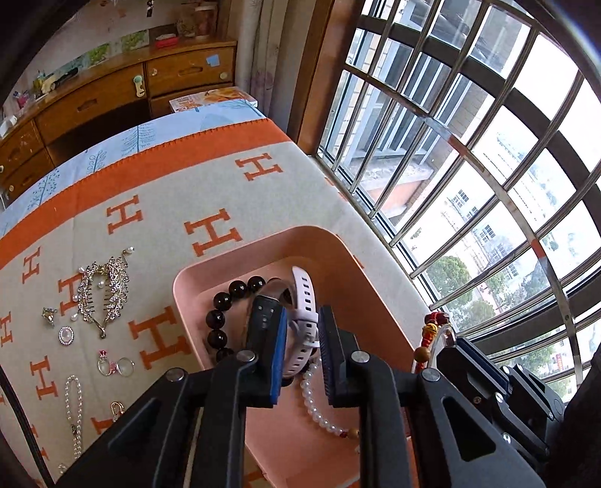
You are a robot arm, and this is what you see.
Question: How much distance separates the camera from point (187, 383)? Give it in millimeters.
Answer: 65 millimeters

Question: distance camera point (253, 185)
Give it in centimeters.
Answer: 25.2 centimeters

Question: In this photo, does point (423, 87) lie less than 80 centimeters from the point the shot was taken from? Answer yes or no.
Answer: yes

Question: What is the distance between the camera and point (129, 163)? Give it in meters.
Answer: 0.241 meters

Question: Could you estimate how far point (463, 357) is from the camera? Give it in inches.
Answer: 3.8 inches

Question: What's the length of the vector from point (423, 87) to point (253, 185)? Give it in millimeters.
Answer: 496 millimeters

